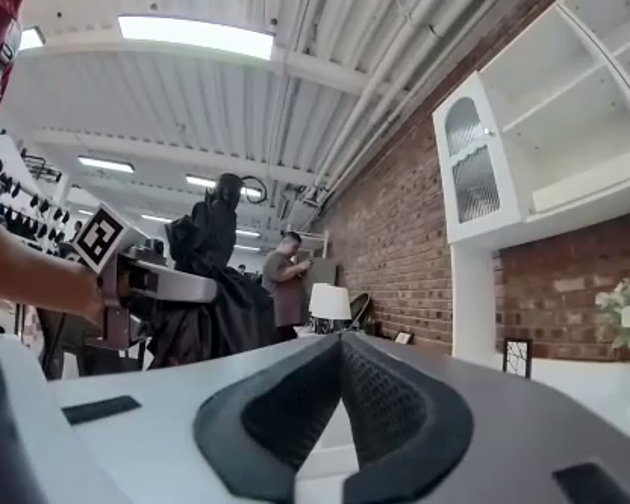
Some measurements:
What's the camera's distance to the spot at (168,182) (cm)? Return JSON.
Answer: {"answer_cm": 407.7}
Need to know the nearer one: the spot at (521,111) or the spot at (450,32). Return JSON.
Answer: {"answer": "spot at (521,111)"}
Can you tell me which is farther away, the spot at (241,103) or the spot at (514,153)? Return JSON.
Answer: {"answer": "spot at (241,103)"}
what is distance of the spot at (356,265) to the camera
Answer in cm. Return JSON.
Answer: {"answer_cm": 246.9}
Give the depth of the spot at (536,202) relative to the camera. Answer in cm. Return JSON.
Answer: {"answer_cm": 44.8}
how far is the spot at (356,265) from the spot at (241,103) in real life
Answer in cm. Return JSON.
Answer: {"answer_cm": 223.8}
